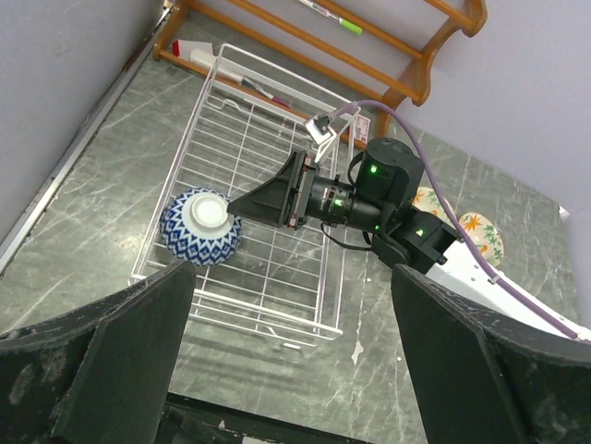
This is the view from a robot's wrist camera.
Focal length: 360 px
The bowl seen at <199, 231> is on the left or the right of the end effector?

Left.

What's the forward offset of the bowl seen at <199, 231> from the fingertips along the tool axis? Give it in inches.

8.6 in.

